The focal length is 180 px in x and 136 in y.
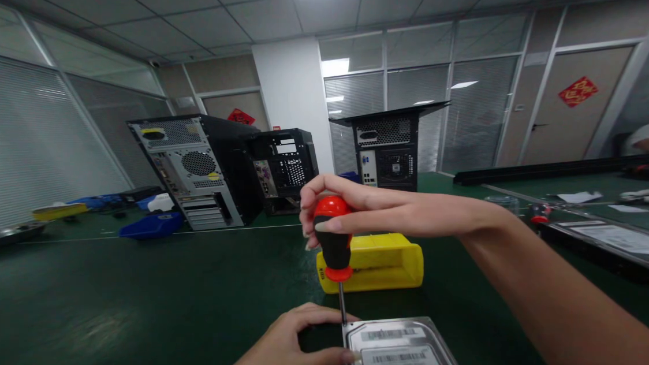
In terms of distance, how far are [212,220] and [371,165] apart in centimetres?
54.1

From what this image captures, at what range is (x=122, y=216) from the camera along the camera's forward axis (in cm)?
88.4

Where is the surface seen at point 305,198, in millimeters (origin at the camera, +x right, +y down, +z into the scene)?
(-15, 17, 138)

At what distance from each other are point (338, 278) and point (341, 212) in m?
0.09

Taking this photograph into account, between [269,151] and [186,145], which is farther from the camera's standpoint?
[269,151]

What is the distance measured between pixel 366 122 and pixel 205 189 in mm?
520

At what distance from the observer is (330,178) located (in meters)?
0.14

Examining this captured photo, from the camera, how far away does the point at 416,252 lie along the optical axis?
24.4 cm

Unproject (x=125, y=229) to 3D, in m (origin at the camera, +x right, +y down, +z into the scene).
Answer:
(-0.621, 0.198, 0.567)

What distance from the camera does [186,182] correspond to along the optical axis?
0.52 m

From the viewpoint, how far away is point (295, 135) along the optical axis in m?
0.51

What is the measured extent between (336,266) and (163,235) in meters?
0.66

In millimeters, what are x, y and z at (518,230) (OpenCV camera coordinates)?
(118, 39, 106)

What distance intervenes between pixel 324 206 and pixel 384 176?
43.6 cm

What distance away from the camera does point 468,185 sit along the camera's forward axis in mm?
749

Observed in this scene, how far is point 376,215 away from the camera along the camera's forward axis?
10.6cm

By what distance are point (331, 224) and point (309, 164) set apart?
1.493 ft

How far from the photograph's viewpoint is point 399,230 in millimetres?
99

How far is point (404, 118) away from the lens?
0.46 m
